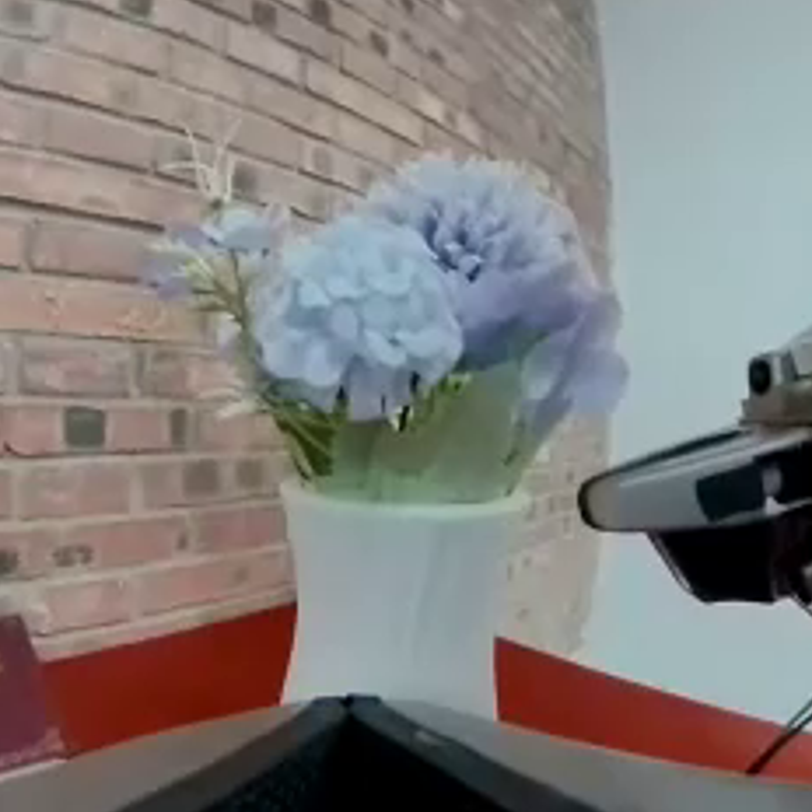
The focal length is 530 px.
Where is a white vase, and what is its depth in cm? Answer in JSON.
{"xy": [400, 589], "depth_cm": 13.7}
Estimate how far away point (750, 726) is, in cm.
38.6
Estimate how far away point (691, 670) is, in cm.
120.7
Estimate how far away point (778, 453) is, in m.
0.183
